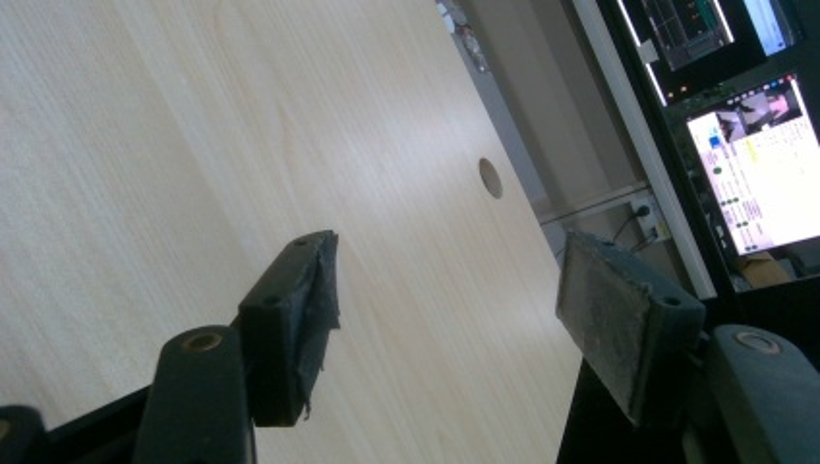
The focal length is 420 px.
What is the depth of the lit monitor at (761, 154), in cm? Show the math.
Physical size ≈ 46.7 cm
Opposite edges: (738, 95), (795, 241)
Apparent size = √((795 − 738)² + (241 − 95)²) = 157 px
Depth = focal length × physical size / apparent size = 420 × 46.7 / 157 = 124.9 cm
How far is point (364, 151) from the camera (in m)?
0.31
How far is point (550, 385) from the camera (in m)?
0.43
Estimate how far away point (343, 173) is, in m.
0.29
